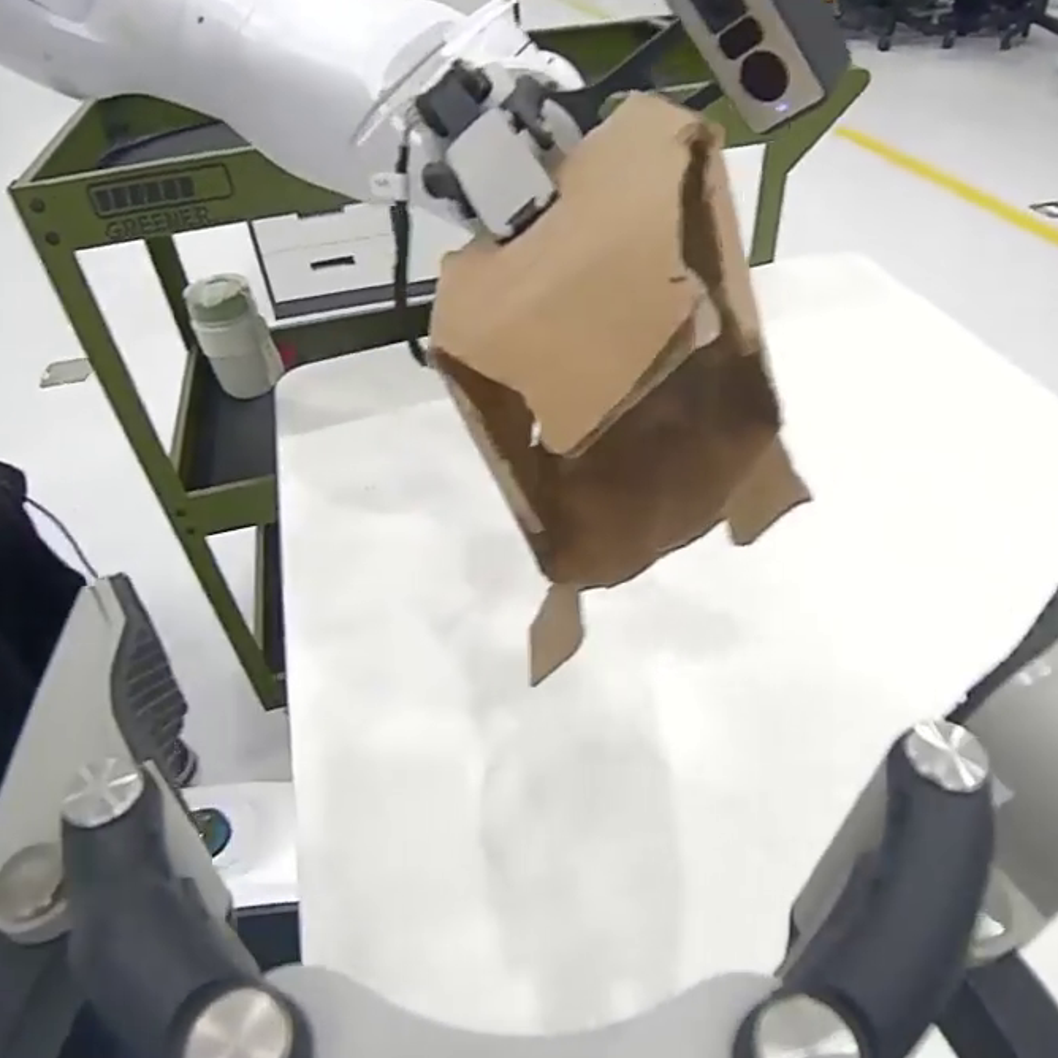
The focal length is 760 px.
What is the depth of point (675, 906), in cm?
33.8
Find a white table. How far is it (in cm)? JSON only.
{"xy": [992, 483], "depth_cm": 50.8}
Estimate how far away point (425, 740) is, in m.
0.415
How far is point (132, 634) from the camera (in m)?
0.103
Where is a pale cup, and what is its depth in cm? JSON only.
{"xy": [230, 338], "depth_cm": 90.4}
